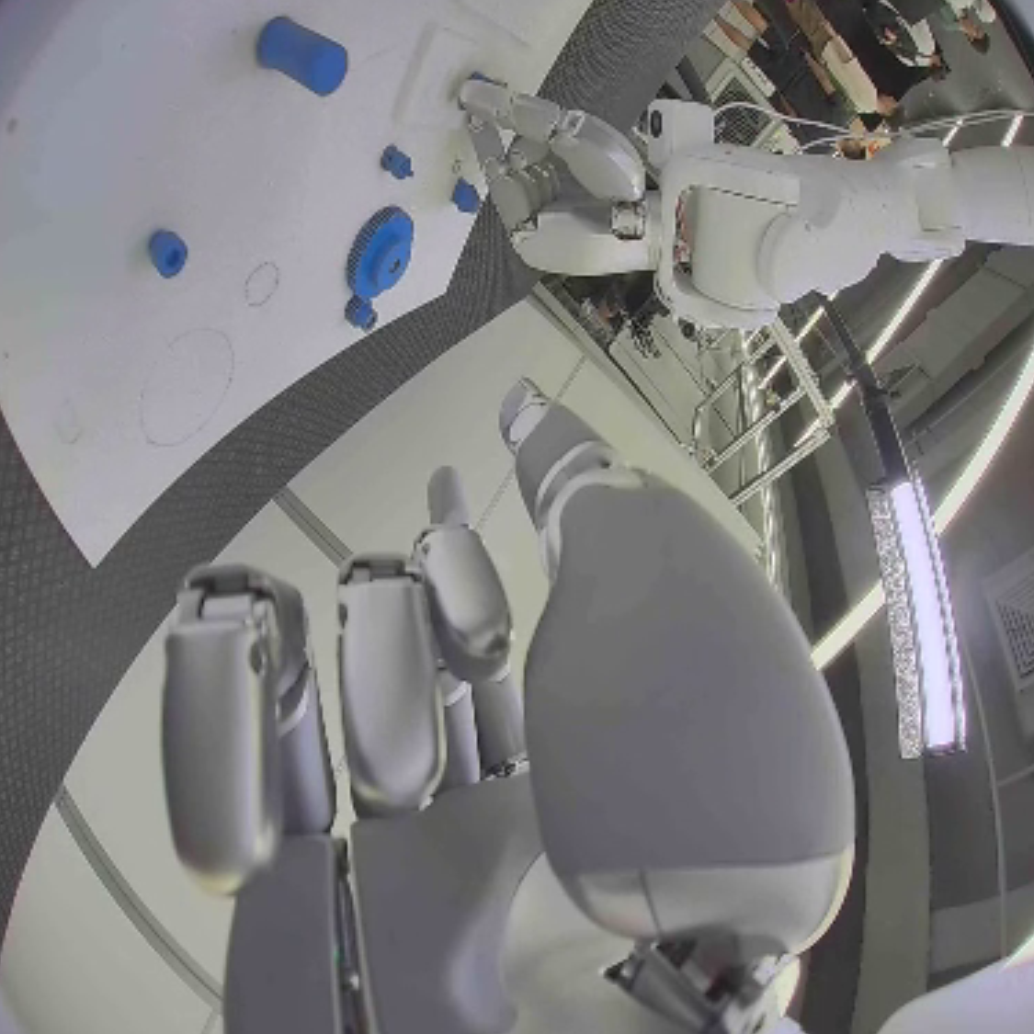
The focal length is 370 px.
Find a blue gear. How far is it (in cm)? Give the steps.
Location: (381, 252)
Endpoints: (359, 297), (402, 211)
Size in the image = sqrt((402 - 359)^2 + (297 - 211)^2) = 96 px
True size ≈ 6.0 cm
Distance = focal length * true size / size in the image = 370 * 6.0 / 96 = 23.1 cm
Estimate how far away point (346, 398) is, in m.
0.354
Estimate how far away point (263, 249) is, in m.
0.139
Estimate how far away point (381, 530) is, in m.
1.099
